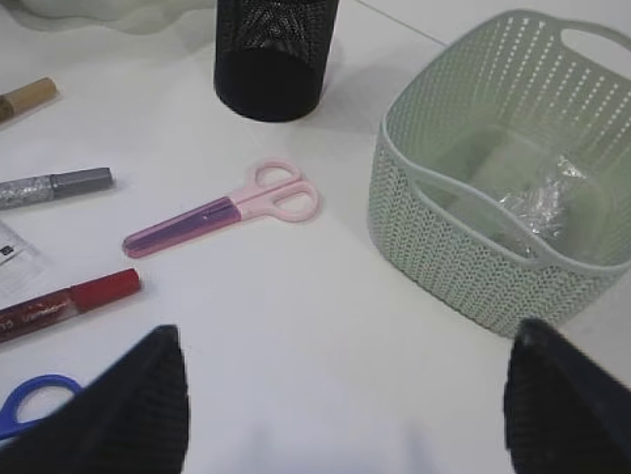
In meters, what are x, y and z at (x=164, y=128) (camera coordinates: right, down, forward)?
(-0.101, -0.073, 0.436)

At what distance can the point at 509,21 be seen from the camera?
0.434 m

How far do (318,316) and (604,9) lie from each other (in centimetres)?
49.8

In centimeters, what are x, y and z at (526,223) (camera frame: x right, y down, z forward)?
(12.8, -0.8, 38.2)

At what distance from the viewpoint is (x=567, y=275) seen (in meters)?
0.296

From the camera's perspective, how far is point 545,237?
38.0 centimetres

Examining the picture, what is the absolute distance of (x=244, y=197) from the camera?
0.401 m

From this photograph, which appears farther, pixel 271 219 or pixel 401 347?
pixel 271 219

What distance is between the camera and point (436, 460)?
0.317 m

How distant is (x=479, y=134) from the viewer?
477 mm

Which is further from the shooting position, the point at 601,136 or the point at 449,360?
the point at 601,136

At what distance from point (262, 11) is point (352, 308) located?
0.188 m

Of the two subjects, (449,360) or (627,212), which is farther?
(627,212)

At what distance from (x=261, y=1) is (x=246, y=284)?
17.0cm

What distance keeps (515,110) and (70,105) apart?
0.318 meters

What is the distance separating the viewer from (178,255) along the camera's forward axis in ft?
1.220

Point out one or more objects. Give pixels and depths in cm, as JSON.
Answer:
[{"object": "basket", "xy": [454, 229], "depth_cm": 31.9}, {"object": "pen holder", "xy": [276, 21], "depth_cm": 39.3}]

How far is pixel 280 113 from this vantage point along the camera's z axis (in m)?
0.451
